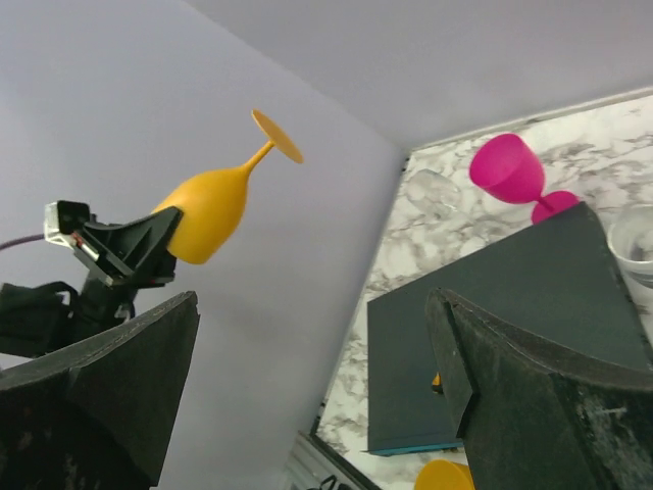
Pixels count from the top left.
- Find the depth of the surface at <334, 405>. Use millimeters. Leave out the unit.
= 868
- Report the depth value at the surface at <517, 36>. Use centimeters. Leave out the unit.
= 59.9
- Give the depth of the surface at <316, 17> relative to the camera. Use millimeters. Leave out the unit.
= 702
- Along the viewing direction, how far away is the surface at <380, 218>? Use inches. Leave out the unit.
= 40.2
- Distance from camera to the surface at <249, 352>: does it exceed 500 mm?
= yes
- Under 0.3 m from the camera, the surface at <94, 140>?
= no
